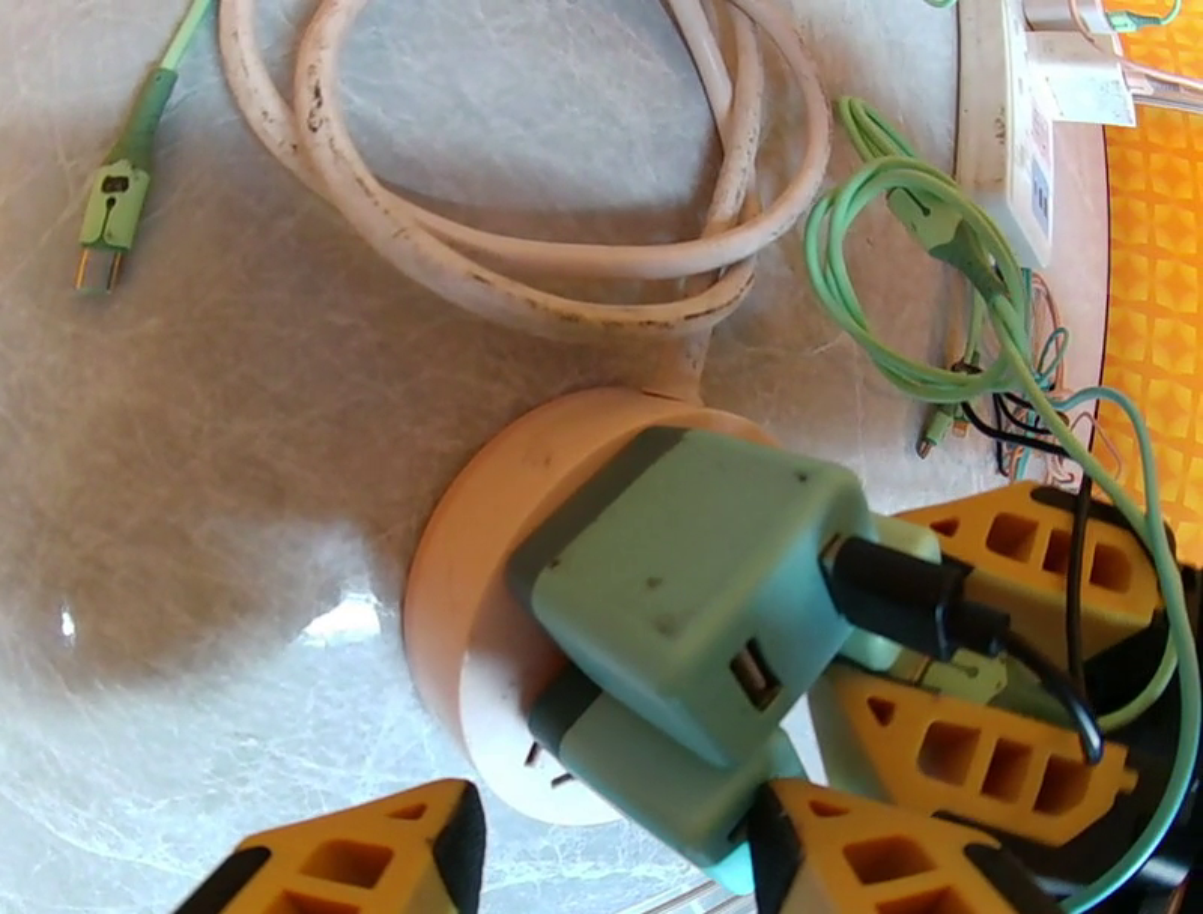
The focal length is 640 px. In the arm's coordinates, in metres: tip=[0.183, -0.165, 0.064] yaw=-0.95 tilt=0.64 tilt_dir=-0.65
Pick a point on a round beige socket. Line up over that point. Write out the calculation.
Round beige socket: at (481, 659)
Spot straight below the gripper: (623, 793)
Offset right in the image ≈ -0.009 m
Offset up in the image ≈ 0.015 m
Image right, in the arm's axes = (cos(yaw), sin(yaw)) = (cos(-0.95), sin(-0.95)) = (0.582, -0.813)
Image up, in the arm's axes = (-sin(yaw), cos(yaw)) = (0.813, 0.582)
Move = offset right × image right + offset up × image up = -0.009 × (0.582, -0.813) + 0.015 × (0.813, 0.582) = (0.007, 0.016) m
Target = tip + move = (0.183, -0.165) + (0.007, 0.016) = (0.190, -0.149) m
Distance to move = √(0.007² + 0.016²) = 0.017 m
Lined up to begin with (within 0.02 m)? 0.017 < 0.02, so yes
